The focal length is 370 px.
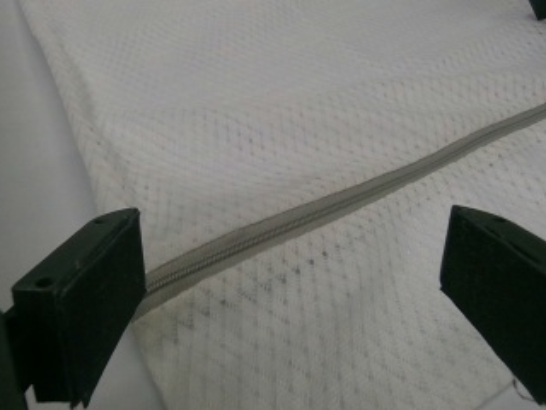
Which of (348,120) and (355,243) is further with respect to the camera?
(348,120)

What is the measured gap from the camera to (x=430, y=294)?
147 millimetres

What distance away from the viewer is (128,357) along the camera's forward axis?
12.8 cm

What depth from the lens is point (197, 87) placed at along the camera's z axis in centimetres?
23.1

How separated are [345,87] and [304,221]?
4.25 inches

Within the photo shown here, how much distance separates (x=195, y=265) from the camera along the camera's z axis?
151 mm

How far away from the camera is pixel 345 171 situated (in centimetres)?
18.5

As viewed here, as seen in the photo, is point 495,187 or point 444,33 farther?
point 444,33

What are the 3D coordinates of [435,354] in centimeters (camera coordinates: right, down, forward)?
(5.7, 5.3, 13.3)

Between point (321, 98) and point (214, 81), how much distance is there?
0.227 feet

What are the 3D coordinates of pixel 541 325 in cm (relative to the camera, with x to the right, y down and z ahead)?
(4.9, 2.2, 7.0)

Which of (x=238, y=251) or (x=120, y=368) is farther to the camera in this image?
(x=238, y=251)

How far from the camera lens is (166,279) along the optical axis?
146 mm

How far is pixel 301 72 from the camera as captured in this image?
0.24 meters

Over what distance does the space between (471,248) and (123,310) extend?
0.269 ft

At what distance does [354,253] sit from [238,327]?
0.186ft

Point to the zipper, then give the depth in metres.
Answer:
(369, 188), 0.180 metres

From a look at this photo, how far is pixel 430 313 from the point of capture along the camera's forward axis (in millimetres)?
143
